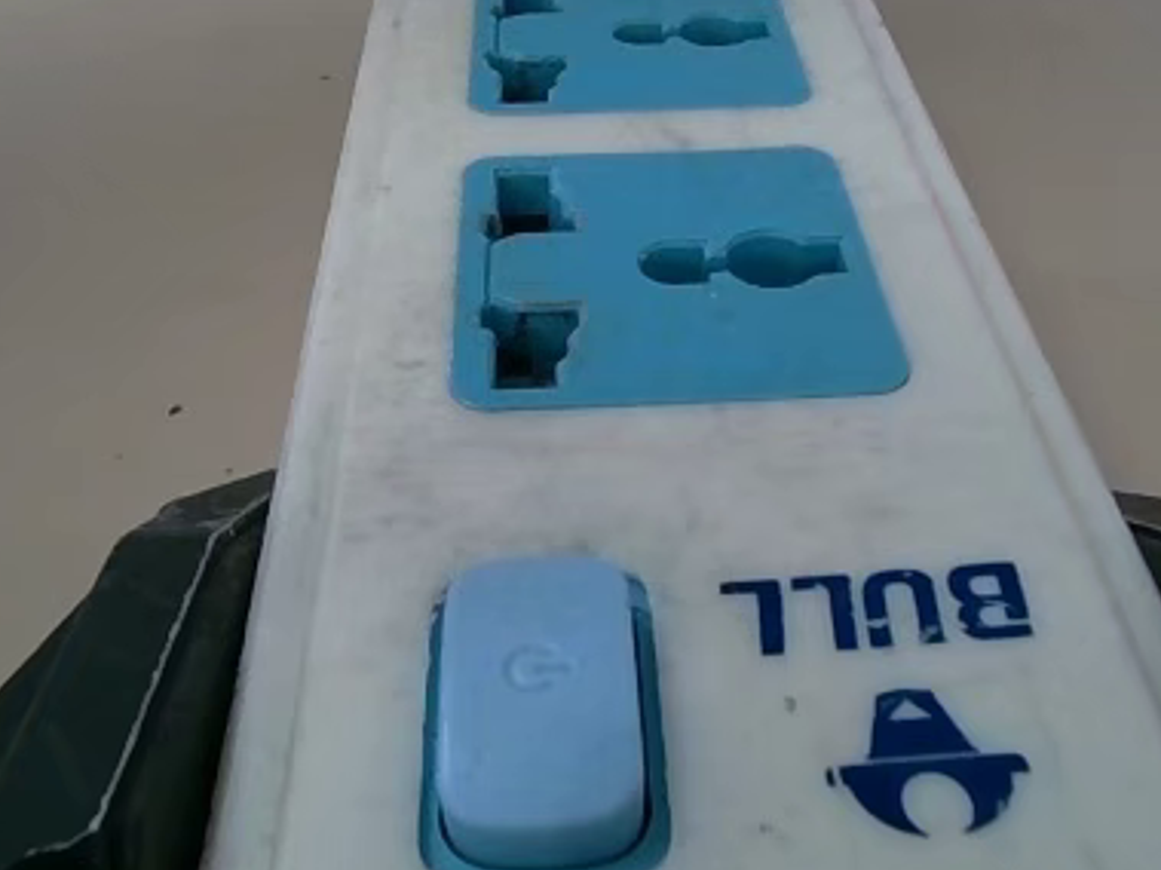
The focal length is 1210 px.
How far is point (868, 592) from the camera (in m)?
0.070
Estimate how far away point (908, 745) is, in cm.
6.4
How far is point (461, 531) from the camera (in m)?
0.074
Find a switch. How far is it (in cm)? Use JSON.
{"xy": [537, 752], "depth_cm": 6.2}
